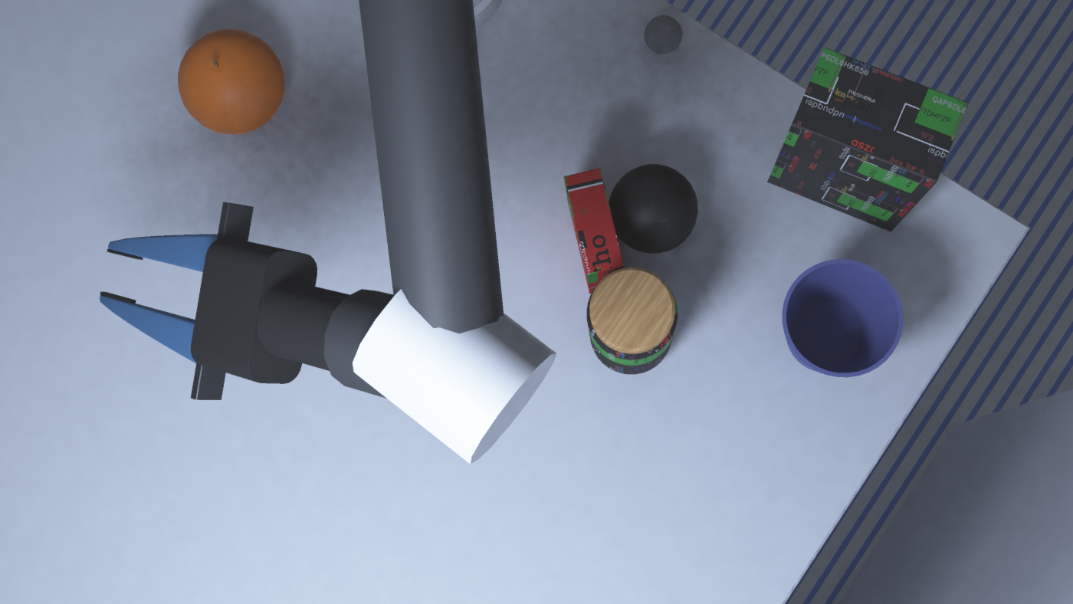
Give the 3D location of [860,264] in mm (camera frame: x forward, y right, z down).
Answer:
(929, 226, -26)

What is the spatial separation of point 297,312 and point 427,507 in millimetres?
305

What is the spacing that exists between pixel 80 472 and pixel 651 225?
0.475 m

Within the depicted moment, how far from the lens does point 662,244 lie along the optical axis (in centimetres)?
97.6

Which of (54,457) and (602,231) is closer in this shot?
(602,231)

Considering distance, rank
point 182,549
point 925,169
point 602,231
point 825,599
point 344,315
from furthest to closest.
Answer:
point 825,599 > point 182,549 > point 602,231 > point 925,169 > point 344,315

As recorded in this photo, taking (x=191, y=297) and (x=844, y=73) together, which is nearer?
(x=844, y=73)

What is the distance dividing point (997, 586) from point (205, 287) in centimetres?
74.6

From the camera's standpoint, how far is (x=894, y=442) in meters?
1.823

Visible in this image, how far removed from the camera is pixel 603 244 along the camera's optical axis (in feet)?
3.096

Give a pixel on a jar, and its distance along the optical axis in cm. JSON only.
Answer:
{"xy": [631, 320], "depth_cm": 89.1}

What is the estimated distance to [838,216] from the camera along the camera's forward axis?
1018 millimetres

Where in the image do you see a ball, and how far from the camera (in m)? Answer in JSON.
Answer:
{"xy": [663, 34], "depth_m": 1.020}

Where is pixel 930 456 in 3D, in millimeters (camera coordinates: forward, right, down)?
(1817, 538, 211)

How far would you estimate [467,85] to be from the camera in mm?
647

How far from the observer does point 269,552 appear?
1003mm

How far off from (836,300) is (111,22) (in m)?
0.618

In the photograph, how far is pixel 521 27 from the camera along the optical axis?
105.9 centimetres

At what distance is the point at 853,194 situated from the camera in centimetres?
96.3
